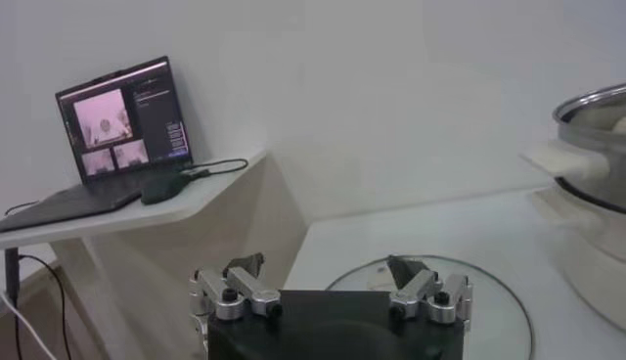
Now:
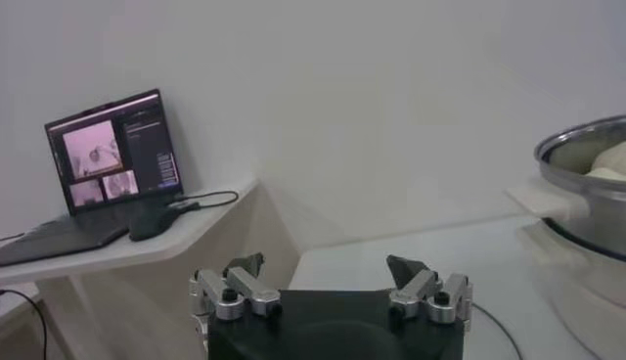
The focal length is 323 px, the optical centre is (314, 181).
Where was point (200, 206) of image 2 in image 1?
[210, 173]
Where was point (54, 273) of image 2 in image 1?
[69, 234]
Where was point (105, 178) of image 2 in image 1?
[115, 147]
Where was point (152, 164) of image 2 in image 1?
[161, 133]
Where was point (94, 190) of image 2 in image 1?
[105, 159]
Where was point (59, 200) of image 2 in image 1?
[71, 169]
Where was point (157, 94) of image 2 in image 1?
[166, 62]
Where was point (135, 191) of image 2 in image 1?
[145, 160]
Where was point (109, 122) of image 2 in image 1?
[118, 91]
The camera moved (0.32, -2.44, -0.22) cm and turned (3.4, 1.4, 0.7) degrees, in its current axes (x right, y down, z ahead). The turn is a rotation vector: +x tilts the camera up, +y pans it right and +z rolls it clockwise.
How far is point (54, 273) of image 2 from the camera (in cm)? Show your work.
Match in image 1: (69, 234)
Lens distortion: small
With the camera's turn undone = (69, 234) rotated by (-3.4, -1.4, -0.7) degrees = (54, 258)
Shift in y = 258 - 273 = -15 px
Pixels from centre = 258 - 181 = 77 px
Depth = (focal length × move down - pixels from centre × move ahead) / shift = (323 × (-2.44) - 77 × (-0.22)) / (-15) = (-788.12 - (-16.94)) / (-15) = -771.18 / (-15) = 51.4 cm
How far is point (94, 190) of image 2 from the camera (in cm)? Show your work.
Match in image 1: (105, 159)
Lens distortion: small
With the camera's turn undone = (105, 159) rotated by (-3.4, -1.4, -0.7) degrees = (94, 181)
Shift in y = 181 - 190 = -9 px, too small to triangulate
Depth ≈ 82.5 cm
